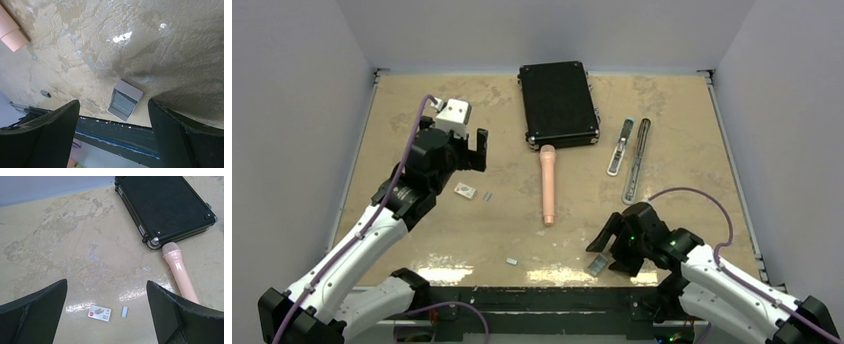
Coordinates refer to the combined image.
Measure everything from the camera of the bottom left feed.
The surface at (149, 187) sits 16.9 inches from the camera.
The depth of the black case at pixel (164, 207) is 15.6 inches.
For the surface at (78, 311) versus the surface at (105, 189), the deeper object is the surface at (105, 189).
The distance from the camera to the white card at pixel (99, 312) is 13.3 inches.
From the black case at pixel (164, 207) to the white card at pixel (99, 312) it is 13.5 inches.
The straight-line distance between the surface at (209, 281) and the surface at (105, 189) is 18.3 inches.
